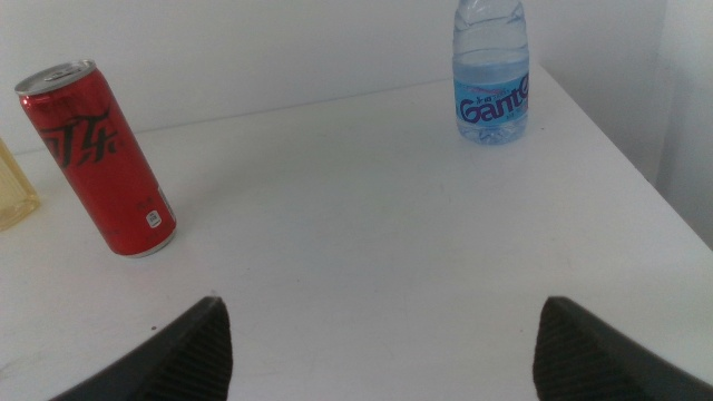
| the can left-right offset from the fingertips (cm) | left by 19.3 |
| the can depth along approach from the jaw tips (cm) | 25.3 |
